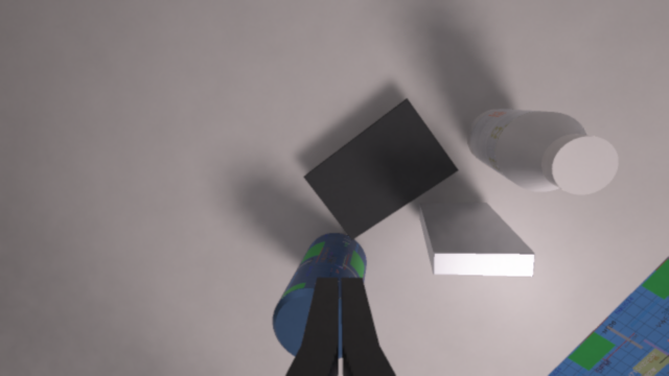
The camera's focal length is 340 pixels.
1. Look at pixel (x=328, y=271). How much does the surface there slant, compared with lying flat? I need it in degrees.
90
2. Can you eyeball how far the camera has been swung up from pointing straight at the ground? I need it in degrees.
17
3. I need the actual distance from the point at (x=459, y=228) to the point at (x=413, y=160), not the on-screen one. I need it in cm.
7.4
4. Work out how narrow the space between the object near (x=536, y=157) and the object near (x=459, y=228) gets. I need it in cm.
3.8
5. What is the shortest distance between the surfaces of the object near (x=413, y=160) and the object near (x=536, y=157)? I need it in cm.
1.9
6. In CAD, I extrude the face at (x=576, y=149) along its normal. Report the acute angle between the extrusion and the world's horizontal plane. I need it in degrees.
90
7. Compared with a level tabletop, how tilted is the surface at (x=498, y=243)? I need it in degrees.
90
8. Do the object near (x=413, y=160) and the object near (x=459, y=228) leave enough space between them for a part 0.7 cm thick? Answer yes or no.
Yes
